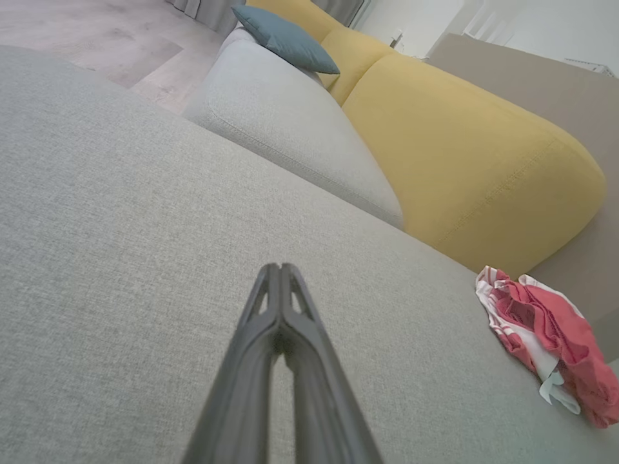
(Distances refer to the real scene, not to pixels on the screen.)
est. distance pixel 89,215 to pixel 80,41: 1.584 meters.
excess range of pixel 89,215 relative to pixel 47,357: 0.065 meters.
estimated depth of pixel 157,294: 0.187 meters.
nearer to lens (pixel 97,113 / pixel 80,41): Pixel 97,113.
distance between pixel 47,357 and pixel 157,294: 0.065 meters.
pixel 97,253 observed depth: 0.181 meters.
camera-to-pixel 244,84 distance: 0.759 meters.
